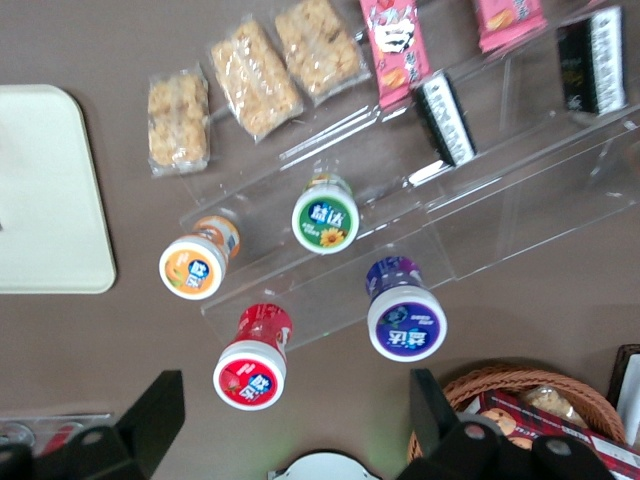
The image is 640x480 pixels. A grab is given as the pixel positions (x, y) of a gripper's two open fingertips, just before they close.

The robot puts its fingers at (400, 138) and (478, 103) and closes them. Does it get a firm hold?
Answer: Yes

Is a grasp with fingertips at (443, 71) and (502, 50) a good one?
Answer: No

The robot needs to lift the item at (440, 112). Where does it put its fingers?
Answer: [[412, 135], [466, 106]]

